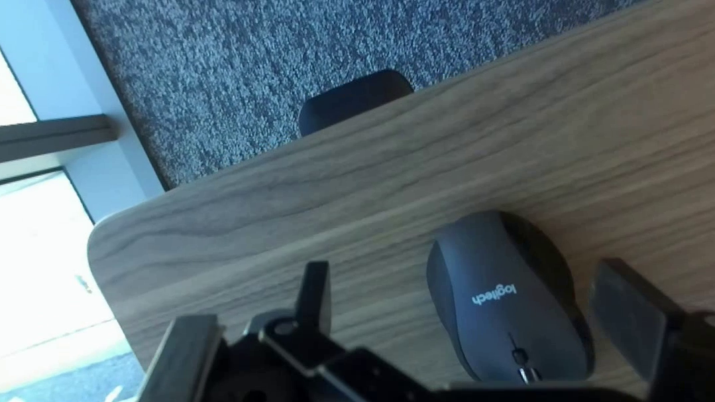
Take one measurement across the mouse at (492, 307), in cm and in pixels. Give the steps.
Real span ≈ 6.7 cm
Opposite edges: (443, 323), (572, 282)
Span in the image = √((572 − 443)² + (323 − 282)²) = 135 px
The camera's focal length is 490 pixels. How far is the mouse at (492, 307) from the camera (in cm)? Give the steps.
Distance = focal length × real span ÷ span in the image = 490 × 6.7 ÷ 135 = 24.3 cm
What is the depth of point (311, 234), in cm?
27.2
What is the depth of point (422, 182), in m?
0.253
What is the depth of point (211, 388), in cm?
9.6
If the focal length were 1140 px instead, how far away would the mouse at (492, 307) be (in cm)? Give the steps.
Distance = focal length × real span ÷ span in the image = 1140 × 6.7 ÷ 135 = 56.6 cm
